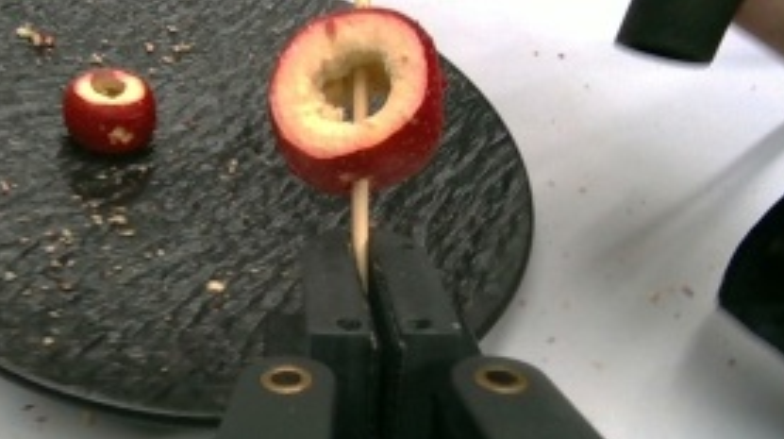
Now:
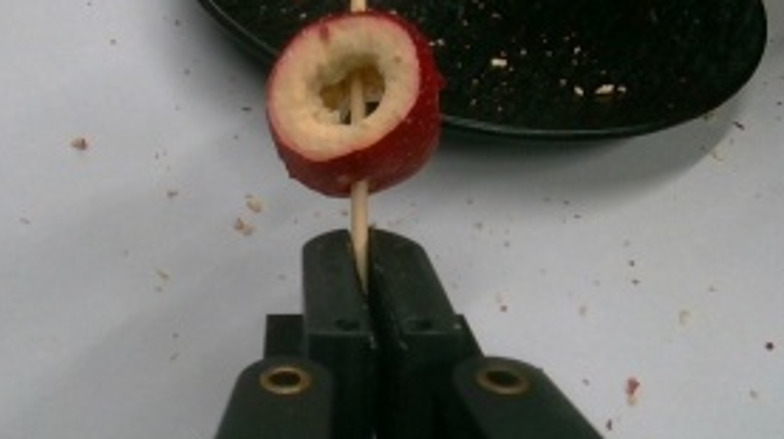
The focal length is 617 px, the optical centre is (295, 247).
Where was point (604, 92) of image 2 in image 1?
hidden
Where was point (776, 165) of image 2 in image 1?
hidden
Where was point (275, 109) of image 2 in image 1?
moved
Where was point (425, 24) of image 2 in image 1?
[155, 226]
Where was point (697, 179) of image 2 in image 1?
hidden
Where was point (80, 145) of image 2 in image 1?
out of view
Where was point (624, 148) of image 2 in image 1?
hidden
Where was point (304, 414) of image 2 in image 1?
on the gripper
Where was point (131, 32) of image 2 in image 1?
out of view
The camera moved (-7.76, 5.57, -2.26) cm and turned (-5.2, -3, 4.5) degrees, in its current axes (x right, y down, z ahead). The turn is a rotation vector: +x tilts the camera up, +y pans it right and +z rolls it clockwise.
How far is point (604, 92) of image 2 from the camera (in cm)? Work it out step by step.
In image 1: hidden, so can't triangulate
Depth ≈ 18.4 cm
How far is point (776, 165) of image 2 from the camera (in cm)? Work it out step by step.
In image 1: hidden, so can't triangulate
Depth ≈ 19.6 cm
